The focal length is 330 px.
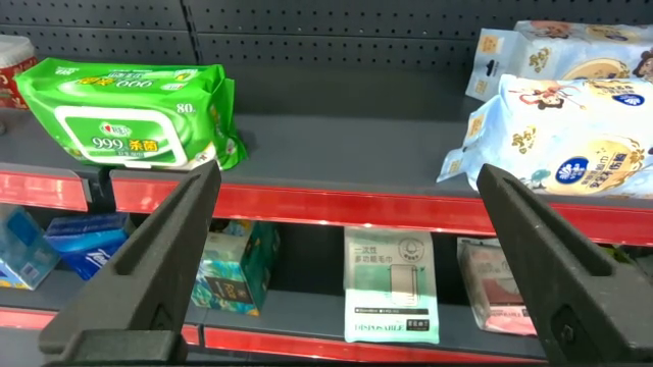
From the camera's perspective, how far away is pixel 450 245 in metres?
0.787

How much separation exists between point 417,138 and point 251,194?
0.215m

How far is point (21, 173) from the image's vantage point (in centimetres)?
38.1

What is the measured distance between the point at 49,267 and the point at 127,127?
0.610 metres

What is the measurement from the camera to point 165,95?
31.2 cm

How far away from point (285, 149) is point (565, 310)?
1.151 feet

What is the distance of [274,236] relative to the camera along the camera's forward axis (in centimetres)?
72.2

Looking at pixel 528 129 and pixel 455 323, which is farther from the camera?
pixel 455 323

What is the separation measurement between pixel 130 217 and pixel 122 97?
0.424 meters

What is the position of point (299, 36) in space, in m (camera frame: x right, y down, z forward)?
(-0.044, -0.253, 0.547)

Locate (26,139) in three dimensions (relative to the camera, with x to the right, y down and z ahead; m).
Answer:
(-0.370, -0.064, 0.414)

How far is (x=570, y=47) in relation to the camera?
1.258 feet

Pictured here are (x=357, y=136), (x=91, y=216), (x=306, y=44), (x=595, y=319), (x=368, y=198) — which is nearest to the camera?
(x=595, y=319)

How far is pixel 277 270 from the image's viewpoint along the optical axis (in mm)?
736

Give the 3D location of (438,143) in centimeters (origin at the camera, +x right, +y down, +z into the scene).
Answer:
(13.8, -5.9, 41.4)

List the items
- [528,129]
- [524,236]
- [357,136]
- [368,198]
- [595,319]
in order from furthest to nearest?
1. [357,136]
2. [368,198]
3. [528,129]
4. [524,236]
5. [595,319]

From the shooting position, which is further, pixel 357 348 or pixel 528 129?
pixel 357 348

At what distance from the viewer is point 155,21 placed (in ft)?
1.825

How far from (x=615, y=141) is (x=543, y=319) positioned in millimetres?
275

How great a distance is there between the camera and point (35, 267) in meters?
0.695

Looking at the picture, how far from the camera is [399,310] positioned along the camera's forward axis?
621 millimetres

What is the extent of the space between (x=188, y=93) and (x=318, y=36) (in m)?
0.307

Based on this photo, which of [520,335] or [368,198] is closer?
[368,198]
